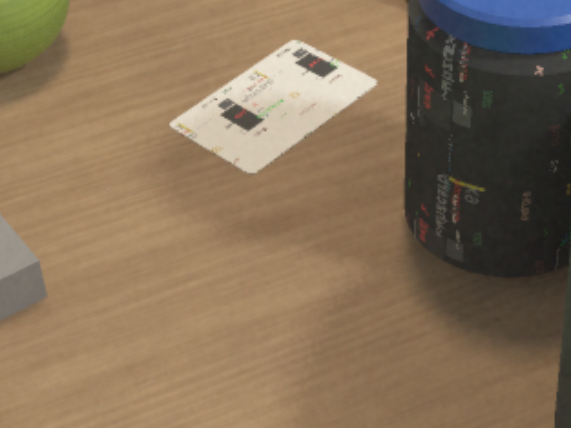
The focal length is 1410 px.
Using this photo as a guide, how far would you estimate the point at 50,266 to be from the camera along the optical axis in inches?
22.69

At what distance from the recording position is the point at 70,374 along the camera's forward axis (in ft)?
1.751

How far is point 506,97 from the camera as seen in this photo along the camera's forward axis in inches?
19.37

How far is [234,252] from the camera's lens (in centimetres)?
57.8

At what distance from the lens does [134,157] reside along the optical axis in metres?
0.624

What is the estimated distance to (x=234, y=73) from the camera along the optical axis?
26.22 inches
